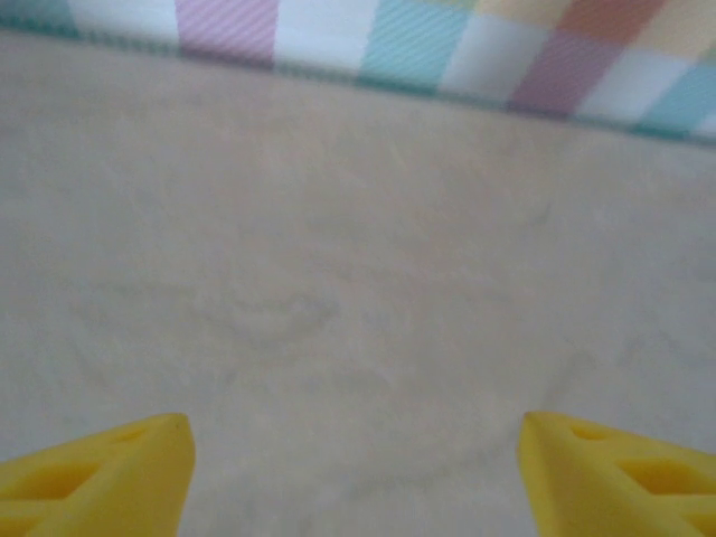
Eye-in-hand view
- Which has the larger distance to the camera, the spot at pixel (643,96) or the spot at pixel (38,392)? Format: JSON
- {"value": "spot at pixel (643,96)"}
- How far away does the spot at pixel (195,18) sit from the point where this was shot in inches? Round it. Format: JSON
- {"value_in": 15}
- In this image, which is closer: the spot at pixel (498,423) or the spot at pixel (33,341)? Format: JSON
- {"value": "spot at pixel (33,341)"}
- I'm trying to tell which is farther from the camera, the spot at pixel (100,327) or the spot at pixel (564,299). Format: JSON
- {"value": "spot at pixel (564,299)"}
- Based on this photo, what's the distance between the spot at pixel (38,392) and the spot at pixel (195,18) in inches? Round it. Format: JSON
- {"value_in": 13}
